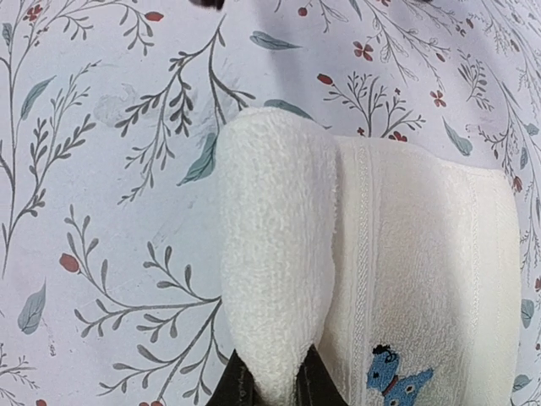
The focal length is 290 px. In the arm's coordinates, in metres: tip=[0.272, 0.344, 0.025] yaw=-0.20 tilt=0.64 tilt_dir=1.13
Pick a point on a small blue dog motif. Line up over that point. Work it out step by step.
Small blue dog motif: at (399, 392)
Spot straight below the gripper: (267, 334)
Gap right in the picture ≈ 0.058 m
Gap up in the picture ≈ -0.034 m
Picture right, in the arm's axes = (cos(yaw), sin(yaw)) = (cos(-0.20), sin(-0.20)) = (0.980, -0.199)
Picture up, in the arm's axes = (-sin(yaw), cos(yaw)) = (0.199, 0.980)
Move = gap right × picture right + gap up × picture up = 0.058 × (0.980, -0.199) + (-0.034) × (0.199, 0.980) = (0.050, -0.045) m
Target = tip + move = (0.272, 0.344) + (0.050, -0.045) = (0.322, 0.299) m
Distance to move = √(0.050² + (-0.045)²) = 0.067 m
Lined up before moving (within 0.02 m)? 0.067 ≥ 0.02, so no
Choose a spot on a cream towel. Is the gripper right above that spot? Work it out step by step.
Cream towel: at (421, 331)
Spot straight below the gripper: (267, 334)
Gap right in the picture ≈ 0.071 m
Gap up in the picture ≈ -0.006 m
Picture right, in the arm's axes = (cos(yaw), sin(yaw)) = (cos(-0.20), sin(-0.20)) = (0.980, -0.199)
Picture up, in the arm's axes = (-sin(yaw), cos(yaw)) = (0.199, 0.980)
Move = gap right × picture right + gap up × picture up = 0.071 × (0.980, -0.199) + (-0.006) × (0.199, 0.980) = (0.068, -0.020) m
Target = tip + move = (0.272, 0.344) + (0.068, -0.020) = (0.340, 0.324) m
Distance to move = √(0.068² + (-0.020)²) = 0.071 m
Lined up (within 0.02 m)? 0.071 ≥ 0.02, so no
